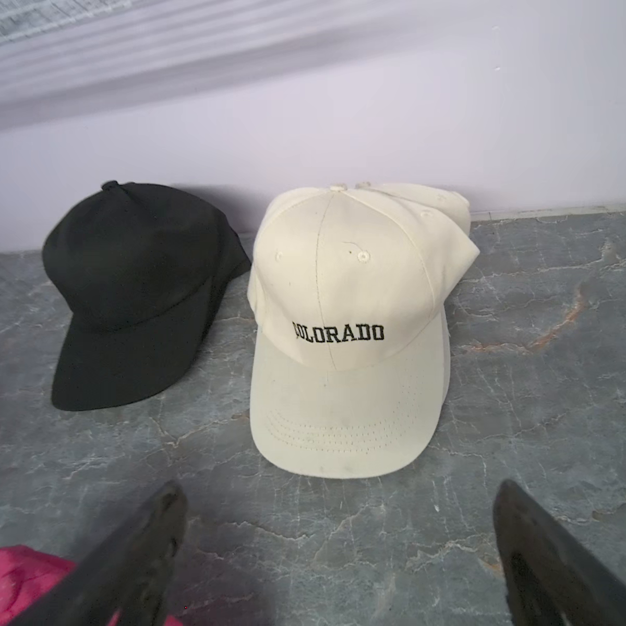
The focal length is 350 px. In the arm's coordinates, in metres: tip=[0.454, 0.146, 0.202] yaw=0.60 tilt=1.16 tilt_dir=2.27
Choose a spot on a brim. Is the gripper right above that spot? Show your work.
Brim: pixel (335, 424)
Spot straight below the gripper: (401, 569)
Offset right in the picture ≈ -0.041 m
Offset up in the picture ≈ 0.086 m
Picture right, in the arm's axes = (cos(yaw), sin(yaw)) = (cos(0.60), sin(0.60)) = (0.825, 0.565)
Picture up, in the arm's axes = (-sin(yaw), cos(yaw)) = (-0.565, 0.825)
Move = offset right * picture right + offset up * picture up = -0.041 * (0.825, 0.565) + 0.086 * (-0.565, 0.825) = (-0.082, 0.048) m
Target = tip + move = (0.454, 0.146) + (-0.082, 0.048) = (0.372, 0.194) m
Distance to move = sqrt((-0.082)^2 + 0.048^2) = 0.095 m
Lined up (within 0.02 m)? 0.095 >= 0.02, so no
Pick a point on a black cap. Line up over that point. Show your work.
Black cap: pixel (143, 255)
Spot straight below the gripper: (401, 569)
Offset right in the picture ≈ -0.210 m
Offset up in the picture ≈ 0.223 m
Picture right, in the arm's axes = (cos(yaw), sin(yaw)) = (cos(0.60), sin(0.60)) = (0.825, 0.565)
Picture up, in the arm's axes = (-sin(yaw), cos(yaw)) = (-0.565, 0.825)
Move = offset right * picture right + offset up * picture up = -0.210 * (0.825, 0.565) + 0.223 * (-0.565, 0.825) = (-0.299, 0.065) m
Target = tip + move = (0.454, 0.146) + (-0.299, 0.065) = (0.155, 0.211) m
Distance to move = sqrt((-0.299)^2 + 0.065^2) = 0.306 m
Lined up before moving (within 0.02 m)? 0.306 >= 0.02, so no
